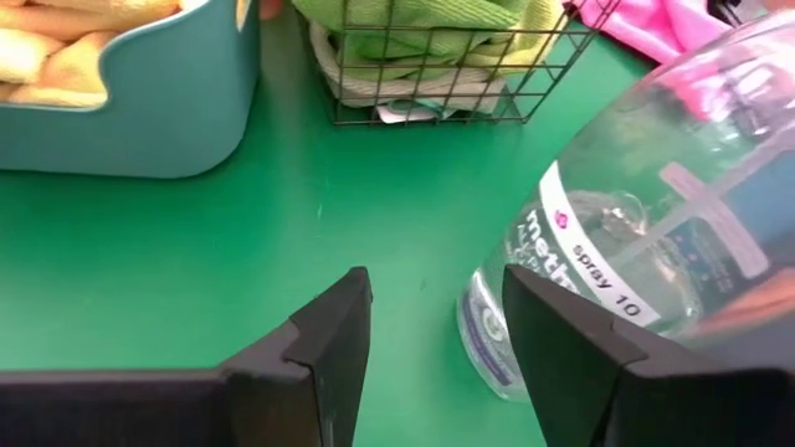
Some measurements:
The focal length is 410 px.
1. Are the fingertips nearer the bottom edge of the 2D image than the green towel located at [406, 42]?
Yes.
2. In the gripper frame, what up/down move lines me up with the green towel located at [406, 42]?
7 centimeters up.
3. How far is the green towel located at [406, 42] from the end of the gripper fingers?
Approximately 18 centimeters.
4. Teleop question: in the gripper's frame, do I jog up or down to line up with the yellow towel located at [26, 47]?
Up.
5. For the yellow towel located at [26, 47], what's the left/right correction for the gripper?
17 centimeters to the left.
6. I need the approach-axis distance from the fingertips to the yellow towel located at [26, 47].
Approximately 10 centimeters.
